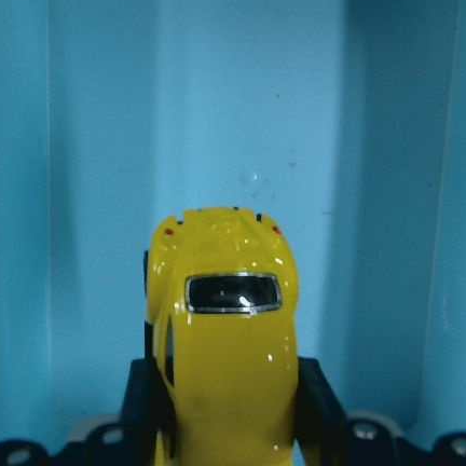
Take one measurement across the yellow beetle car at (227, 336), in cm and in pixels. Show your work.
Physical span ≈ 4.5 cm
Endpoints: (147, 336), (295, 336)
Apparent span = 295 - 147 = 148 px
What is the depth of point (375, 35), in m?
0.27
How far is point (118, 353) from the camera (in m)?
0.29
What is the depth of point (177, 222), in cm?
15.4
